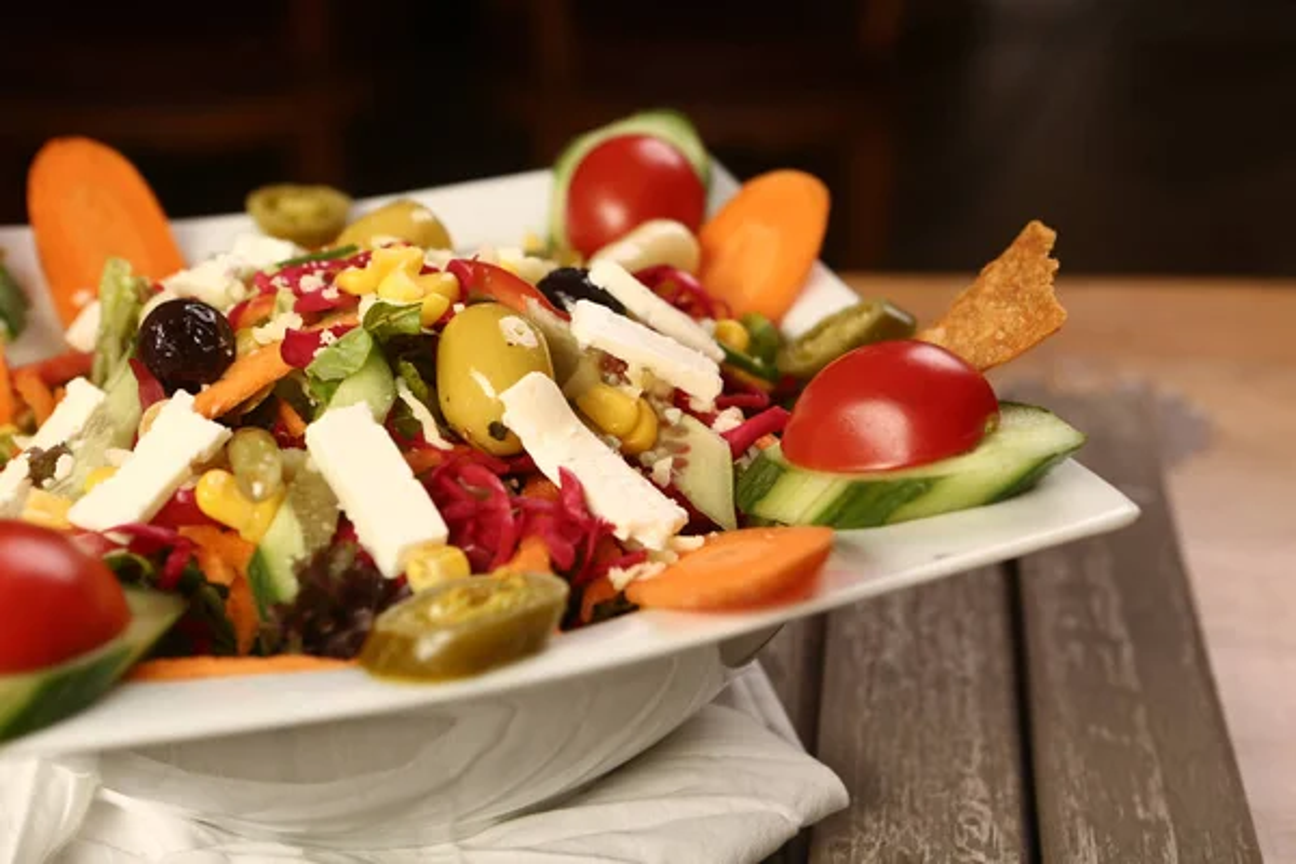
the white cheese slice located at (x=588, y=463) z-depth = 40 cm.
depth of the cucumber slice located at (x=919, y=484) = 39 cm.
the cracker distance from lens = 43 cm.
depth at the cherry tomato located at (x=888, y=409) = 40 cm.
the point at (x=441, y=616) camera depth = 35 cm.
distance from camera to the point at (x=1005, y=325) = 43 cm.
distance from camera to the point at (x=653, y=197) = 54 cm.
